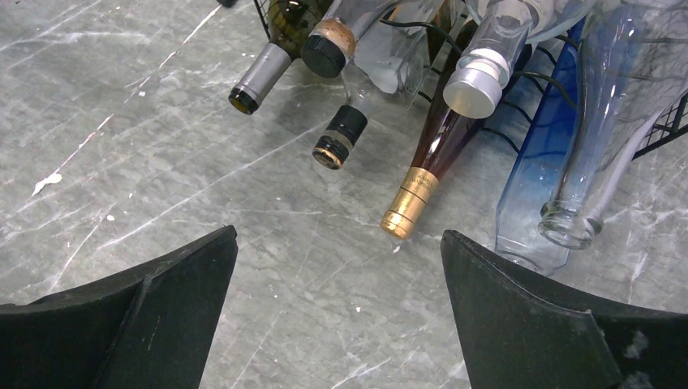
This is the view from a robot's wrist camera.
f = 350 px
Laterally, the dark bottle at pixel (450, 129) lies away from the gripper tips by 9.7 centimetres to the right.
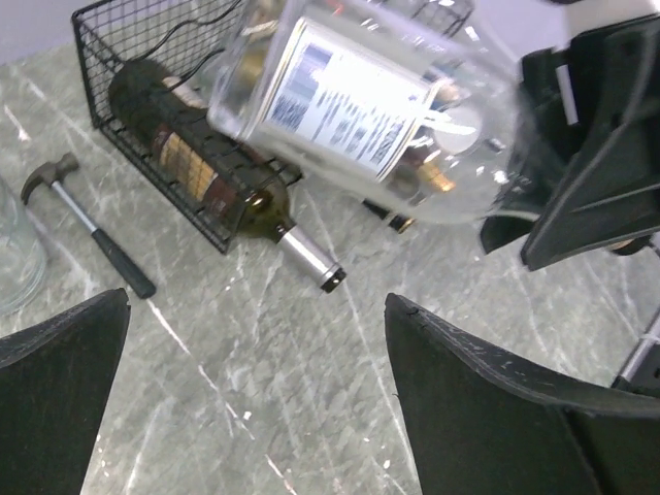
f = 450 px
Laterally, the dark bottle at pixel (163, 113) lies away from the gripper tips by 9.9 centimetres to the left.
